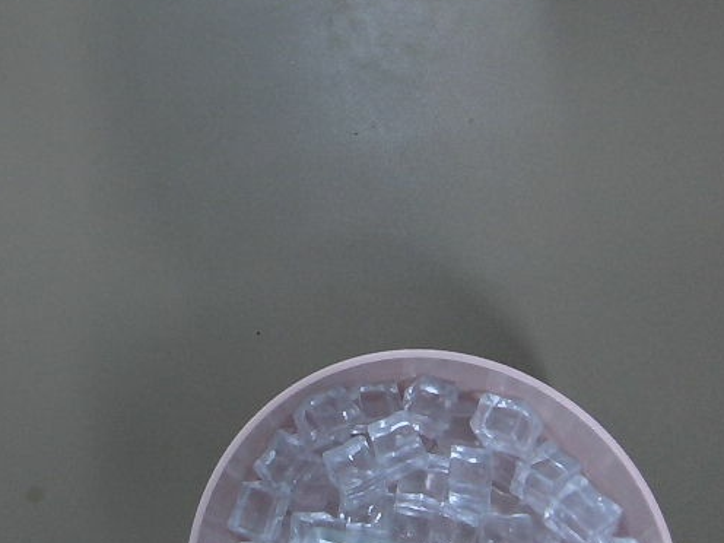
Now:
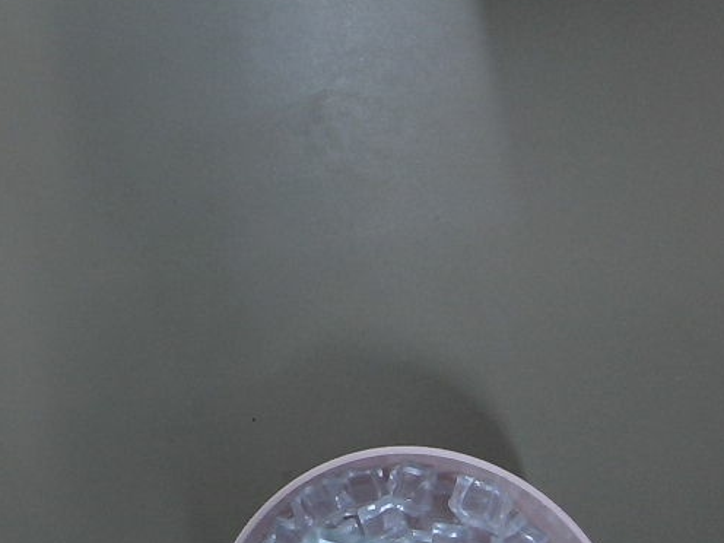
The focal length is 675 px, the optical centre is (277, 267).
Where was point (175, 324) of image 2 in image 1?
[177, 228]
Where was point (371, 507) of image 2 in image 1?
[382, 424]
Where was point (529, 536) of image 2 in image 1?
[559, 464]
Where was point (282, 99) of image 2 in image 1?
out of view
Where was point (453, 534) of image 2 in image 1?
[473, 460]
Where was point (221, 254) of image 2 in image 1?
[230, 154]
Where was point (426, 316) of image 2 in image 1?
[454, 228]
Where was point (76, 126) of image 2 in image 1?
[78, 11]
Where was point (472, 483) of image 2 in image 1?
[497, 404]
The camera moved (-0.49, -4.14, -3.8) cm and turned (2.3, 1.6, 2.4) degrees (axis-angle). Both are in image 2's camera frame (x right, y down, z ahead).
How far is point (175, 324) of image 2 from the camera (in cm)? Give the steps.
Same point in image 1: (177, 228)
Lens distortion: small
With the camera's turn undone = (177, 228) rotated by (-2.3, -1.6, -2.4) degrees = (157, 260)
Parallax in y = 260 - 324 = -64 px
Pixels from centre = 260 - 267 = -7 px
Depth = (focal length * move down - pixels from centre * move ahead) / parallax = (675 * (-4.14) - (-7) * (-3.8)) / (-64) = (-2794.5 - 26.6) / (-64) = -2821.1 / (-64) = 44.1 cm
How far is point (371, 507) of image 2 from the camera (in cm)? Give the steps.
Same point in image 1: (382, 424)
Lens distortion: small
With the camera's turn undone = (382, 424) rotated by (-2.3, -1.6, -2.4) degrees = (371, 448)
Parallax in y = 448 - 507 = -59 px
Pixels from centre = 448 - 267 = 181 px
Depth = (focal length * move down - pixels from centre * move ahead) / parallax = (675 * (-4.14) - 181 * (-3.8)) / (-59) = (-2794.5 - (-687.8)) / (-59) = -2106.7 / (-59) = 35.7 cm
